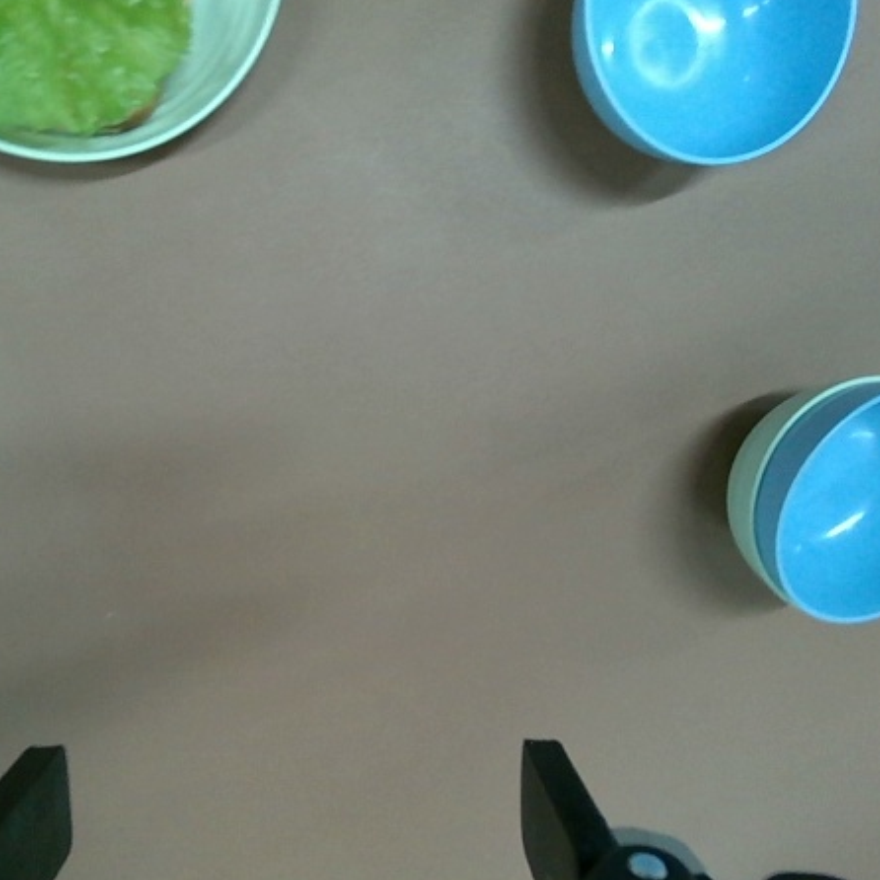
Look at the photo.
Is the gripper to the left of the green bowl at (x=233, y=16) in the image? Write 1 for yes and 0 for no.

0

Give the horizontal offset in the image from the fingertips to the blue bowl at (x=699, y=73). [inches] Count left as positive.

-7.5

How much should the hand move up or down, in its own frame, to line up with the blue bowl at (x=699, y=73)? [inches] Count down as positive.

-9.6

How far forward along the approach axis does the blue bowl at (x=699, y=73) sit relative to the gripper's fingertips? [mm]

249

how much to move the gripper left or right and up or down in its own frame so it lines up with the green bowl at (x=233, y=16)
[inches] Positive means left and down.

(1.7, -10.0)

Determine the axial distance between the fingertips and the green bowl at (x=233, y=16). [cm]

20.9

